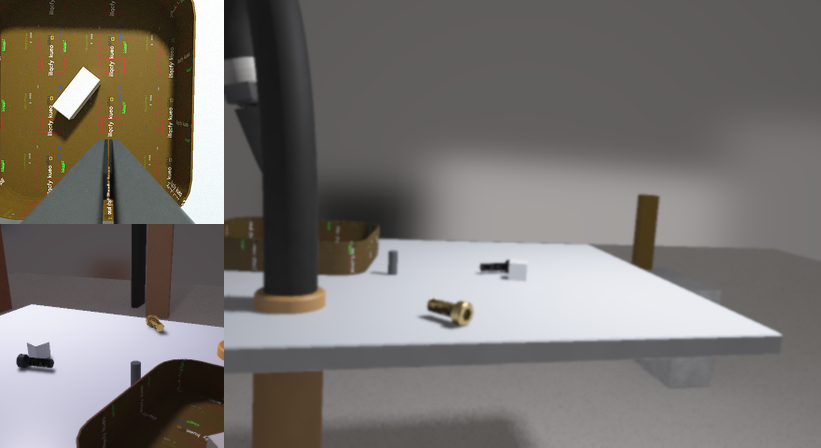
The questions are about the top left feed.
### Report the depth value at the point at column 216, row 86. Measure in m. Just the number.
0.281

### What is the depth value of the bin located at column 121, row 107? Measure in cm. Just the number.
27.7

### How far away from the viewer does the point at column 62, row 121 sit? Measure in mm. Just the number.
276

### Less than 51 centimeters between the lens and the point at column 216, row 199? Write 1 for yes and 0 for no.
1

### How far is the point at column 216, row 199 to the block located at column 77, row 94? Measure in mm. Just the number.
244

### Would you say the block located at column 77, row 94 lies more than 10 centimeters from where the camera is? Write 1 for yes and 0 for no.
1

